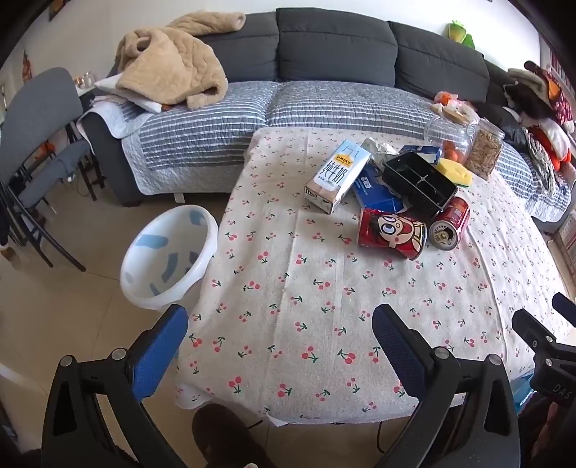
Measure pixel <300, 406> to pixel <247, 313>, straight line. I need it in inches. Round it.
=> ~4 inches
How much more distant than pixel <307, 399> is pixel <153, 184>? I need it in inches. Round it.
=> ~22 inches
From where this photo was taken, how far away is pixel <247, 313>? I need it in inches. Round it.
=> ~9 inches
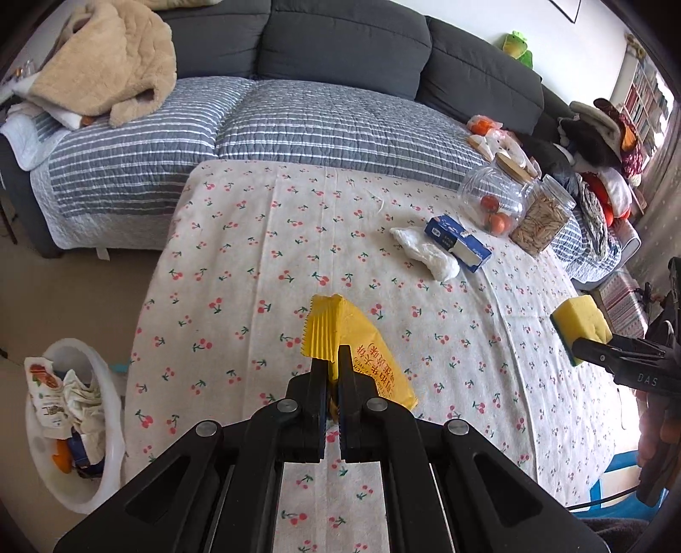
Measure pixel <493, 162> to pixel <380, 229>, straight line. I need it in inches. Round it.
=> ~10 inches
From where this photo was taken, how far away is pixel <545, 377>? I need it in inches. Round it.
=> ~10 inches
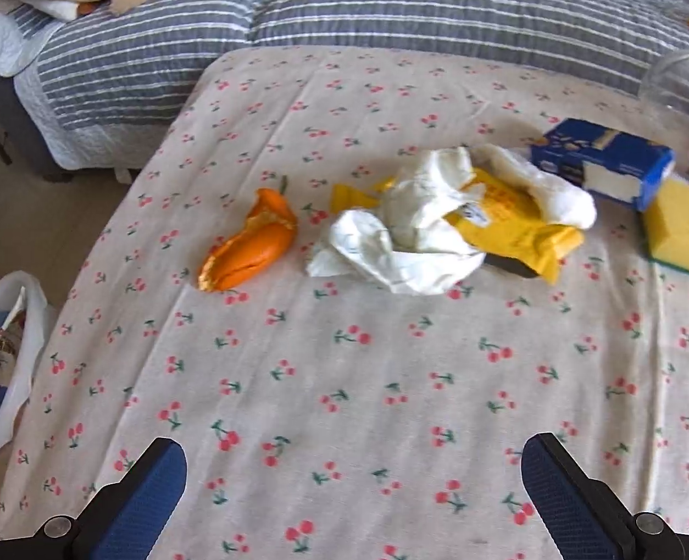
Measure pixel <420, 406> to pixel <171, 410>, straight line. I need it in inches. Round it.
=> ~5 inches
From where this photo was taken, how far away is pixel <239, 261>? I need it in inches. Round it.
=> ~9 inches
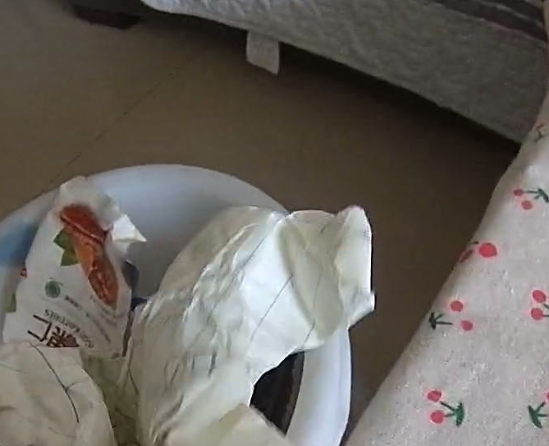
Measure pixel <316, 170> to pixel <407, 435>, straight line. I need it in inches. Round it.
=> ~21 inches
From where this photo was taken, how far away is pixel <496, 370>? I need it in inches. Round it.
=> ~6 inches
